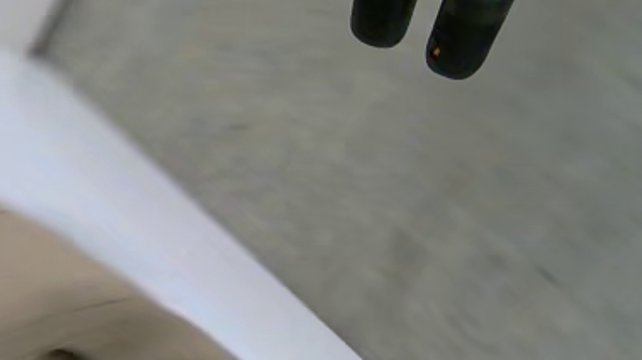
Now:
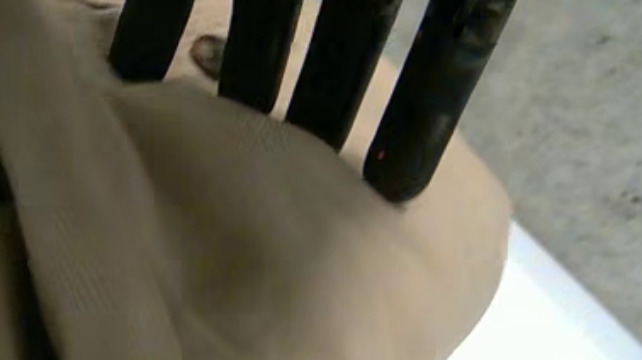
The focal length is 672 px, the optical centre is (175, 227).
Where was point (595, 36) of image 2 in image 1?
[497, 258]
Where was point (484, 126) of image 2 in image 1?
[407, 338]
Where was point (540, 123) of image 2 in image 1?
[458, 337]
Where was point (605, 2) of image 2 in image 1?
[502, 227]
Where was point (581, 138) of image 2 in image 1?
[496, 354]
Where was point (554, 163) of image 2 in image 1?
out of view
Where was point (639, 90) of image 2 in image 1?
[542, 311]
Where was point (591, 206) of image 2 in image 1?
out of view
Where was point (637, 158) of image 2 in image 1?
out of view
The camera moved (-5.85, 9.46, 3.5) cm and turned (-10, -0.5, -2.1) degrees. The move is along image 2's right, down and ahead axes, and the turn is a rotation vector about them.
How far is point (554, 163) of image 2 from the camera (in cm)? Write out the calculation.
Same point in image 1: out of view, so can't triangulate
Depth by eye ≈ 57.6 cm
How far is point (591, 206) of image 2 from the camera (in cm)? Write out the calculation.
Same point in image 1: out of view, so can't triangulate
Depth by eye ≈ 56.0 cm
